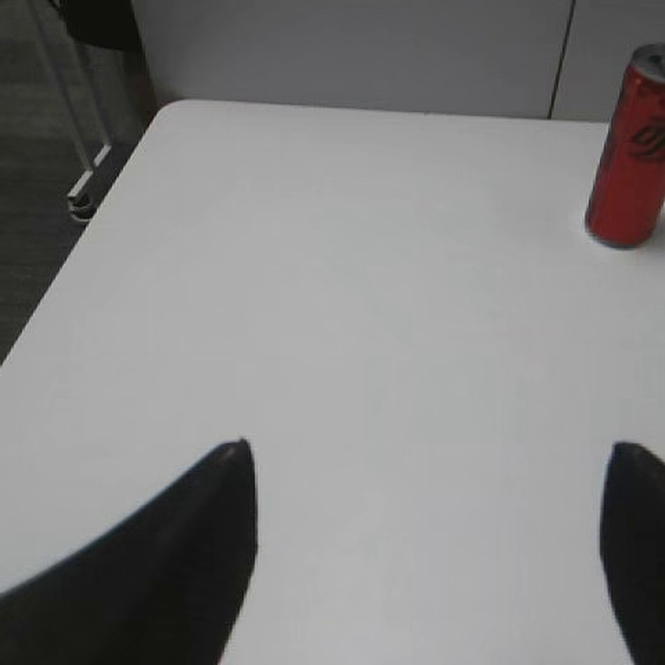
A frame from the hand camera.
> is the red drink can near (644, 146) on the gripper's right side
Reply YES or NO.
YES
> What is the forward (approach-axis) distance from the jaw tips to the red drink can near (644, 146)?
About 38.5 cm, forward only.
